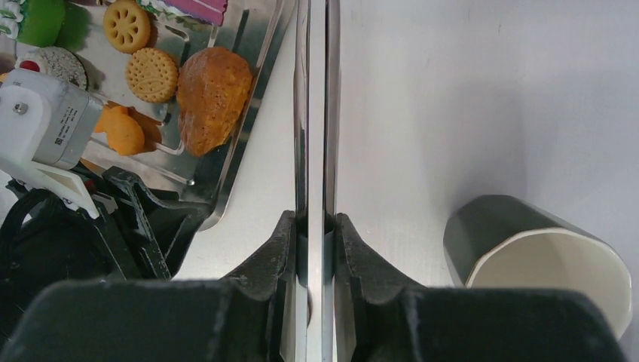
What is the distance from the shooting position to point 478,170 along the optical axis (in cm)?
27.0

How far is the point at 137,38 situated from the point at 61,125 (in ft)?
0.51

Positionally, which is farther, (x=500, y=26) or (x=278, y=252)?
(x=500, y=26)

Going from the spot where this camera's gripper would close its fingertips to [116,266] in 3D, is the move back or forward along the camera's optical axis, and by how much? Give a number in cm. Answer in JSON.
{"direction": "forward", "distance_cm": 5.5}

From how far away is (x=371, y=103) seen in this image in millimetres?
275

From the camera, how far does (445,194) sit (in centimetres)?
27.9

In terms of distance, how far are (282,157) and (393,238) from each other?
0.12m

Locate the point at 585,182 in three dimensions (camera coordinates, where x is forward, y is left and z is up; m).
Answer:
(0.257, -0.211, -0.001)

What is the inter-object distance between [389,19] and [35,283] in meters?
0.29

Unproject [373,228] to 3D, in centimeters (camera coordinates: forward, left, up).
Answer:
(29.7, -4.7, -4.3)

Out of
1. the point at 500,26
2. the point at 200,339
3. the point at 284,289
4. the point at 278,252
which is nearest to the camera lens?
the point at 200,339

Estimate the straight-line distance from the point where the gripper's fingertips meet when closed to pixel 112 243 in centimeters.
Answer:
13.8

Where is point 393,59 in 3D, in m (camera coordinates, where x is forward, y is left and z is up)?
(0.265, -0.058, 0.099)

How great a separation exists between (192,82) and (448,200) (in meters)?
0.24

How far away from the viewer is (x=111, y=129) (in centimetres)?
30.6

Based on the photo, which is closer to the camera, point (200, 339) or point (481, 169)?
point (200, 339)

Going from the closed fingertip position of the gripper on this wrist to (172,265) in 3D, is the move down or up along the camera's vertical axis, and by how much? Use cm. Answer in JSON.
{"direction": "down", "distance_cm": 4.8}

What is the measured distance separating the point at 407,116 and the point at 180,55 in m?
0.21

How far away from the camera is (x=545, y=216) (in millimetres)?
184

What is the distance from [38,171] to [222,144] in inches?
5.83

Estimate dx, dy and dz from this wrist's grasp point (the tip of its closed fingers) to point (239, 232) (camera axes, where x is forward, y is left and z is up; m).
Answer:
(0.172, 0.080, -0.034)

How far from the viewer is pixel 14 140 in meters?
0.16

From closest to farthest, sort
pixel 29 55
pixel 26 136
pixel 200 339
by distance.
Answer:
pixel 200 339, pixel 26 136, pixel 29 55

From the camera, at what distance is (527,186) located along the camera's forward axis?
10.46 inches

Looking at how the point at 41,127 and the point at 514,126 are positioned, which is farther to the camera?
the point at 514,126

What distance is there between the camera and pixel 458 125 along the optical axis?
10.48 inches

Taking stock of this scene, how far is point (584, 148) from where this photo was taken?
0.25 m
